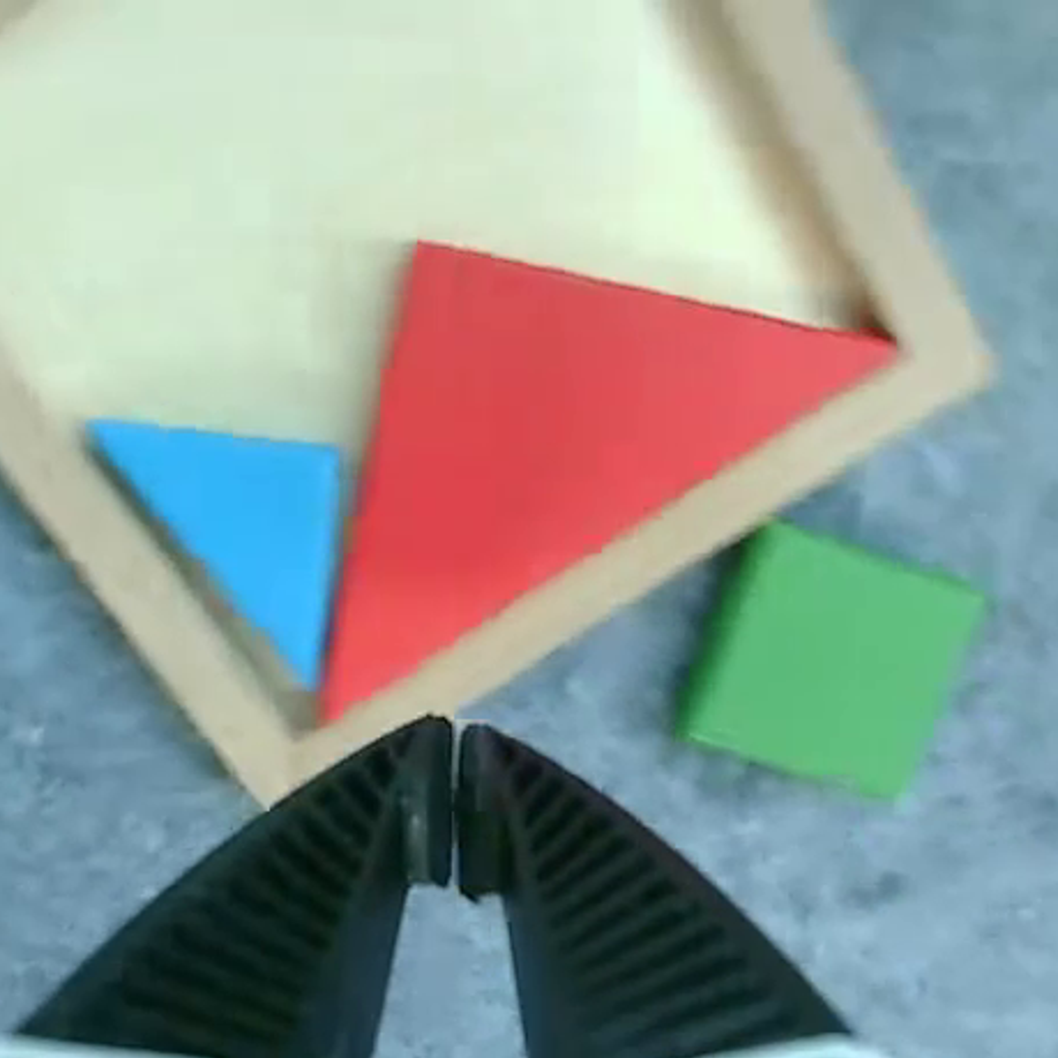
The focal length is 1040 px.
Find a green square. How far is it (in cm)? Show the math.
Position in the image: (833, 655)
Edge pixels: (703, 619), (944, 700)
Apparent span = sqrt((944 - 703)**2 + (700 - 619)**2) = 254 px
Actual span ~ 3.7 cm
Depth = focal length * actual span / apparent span = 1040 * 3.7 / 254 = 15.1 cm
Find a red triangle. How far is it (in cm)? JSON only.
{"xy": [563, 439], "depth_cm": 14.3}
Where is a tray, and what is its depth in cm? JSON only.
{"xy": [333, 185], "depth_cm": 14.2}
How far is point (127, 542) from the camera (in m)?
0.144
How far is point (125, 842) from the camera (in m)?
0.161
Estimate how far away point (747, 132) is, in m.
0.142
